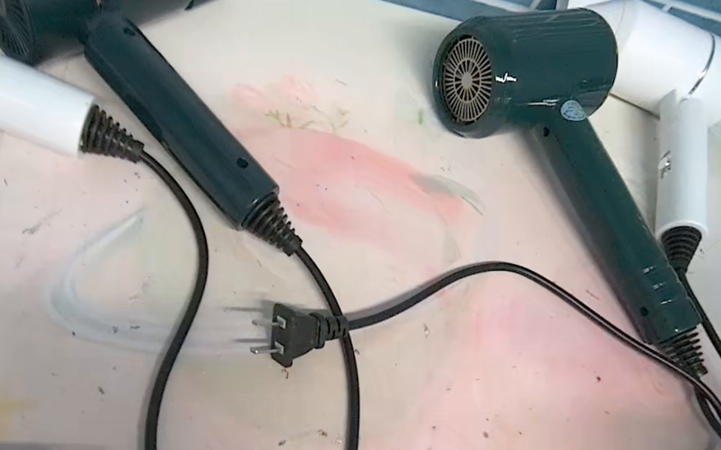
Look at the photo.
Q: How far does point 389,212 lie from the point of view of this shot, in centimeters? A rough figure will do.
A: 35 cm.
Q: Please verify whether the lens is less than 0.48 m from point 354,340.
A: Yes.
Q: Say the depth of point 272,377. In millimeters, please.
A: 263 mm.
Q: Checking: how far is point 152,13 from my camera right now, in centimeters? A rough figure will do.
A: 33 cm.
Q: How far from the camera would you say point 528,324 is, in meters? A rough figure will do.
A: 0.34 m.
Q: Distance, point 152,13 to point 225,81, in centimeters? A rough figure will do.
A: 5 cm.
